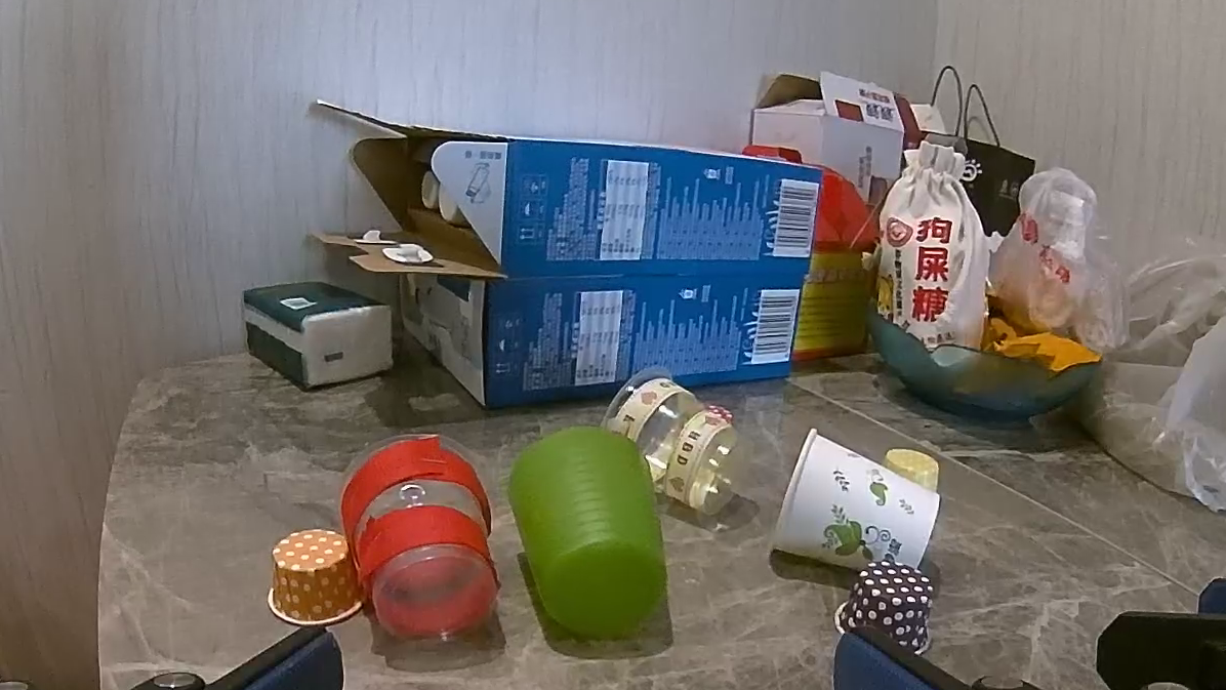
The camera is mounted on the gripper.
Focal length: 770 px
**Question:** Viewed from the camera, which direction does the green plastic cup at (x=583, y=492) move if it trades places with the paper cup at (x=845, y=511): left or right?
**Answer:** Right.

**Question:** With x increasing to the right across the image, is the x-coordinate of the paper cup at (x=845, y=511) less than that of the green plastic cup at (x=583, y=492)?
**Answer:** No.

